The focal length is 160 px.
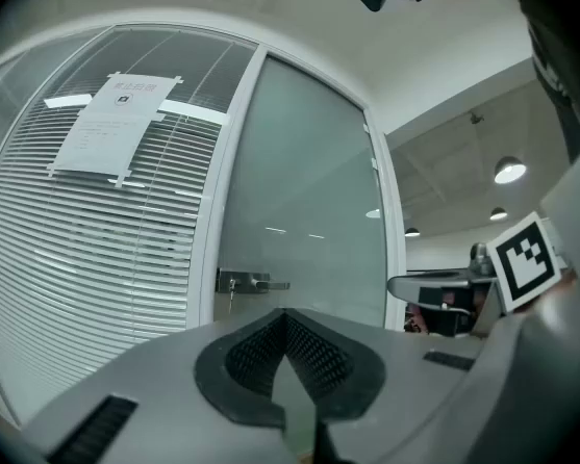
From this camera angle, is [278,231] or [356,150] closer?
[278,231]

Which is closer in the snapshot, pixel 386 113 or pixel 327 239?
pixel 327 239

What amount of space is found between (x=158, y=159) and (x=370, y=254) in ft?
3.250

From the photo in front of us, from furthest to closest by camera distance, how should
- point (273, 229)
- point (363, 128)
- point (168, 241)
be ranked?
1. point (363, 128)
2. point (273, 229)
3. point (168, 241)

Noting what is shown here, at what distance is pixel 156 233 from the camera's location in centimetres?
33.9

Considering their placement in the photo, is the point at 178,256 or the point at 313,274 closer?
the point at 178,256

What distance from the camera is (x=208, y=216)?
0.394m

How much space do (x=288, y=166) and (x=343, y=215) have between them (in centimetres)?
34.0

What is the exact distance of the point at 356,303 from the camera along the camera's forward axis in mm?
700

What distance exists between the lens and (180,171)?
1.263 feet

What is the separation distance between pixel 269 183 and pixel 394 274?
0.858 m

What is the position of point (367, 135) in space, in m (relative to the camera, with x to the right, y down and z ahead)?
(0.587, -0.720, 1.014)

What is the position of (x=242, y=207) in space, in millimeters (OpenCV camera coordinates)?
(-156, -80, 495)

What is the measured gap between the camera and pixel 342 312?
2.128ft

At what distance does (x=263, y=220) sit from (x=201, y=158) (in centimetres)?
28.5

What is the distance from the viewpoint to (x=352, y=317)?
0.677 metres

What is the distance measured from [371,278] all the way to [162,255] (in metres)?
0.903

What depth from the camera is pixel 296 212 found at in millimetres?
600

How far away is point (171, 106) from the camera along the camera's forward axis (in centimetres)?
37.2

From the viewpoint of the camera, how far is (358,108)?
3.496 ft

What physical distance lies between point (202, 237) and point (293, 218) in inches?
12.85

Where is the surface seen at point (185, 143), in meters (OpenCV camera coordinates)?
(-0.326, -0.282, 0.397)

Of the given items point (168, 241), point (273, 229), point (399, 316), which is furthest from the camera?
point (399, 316)
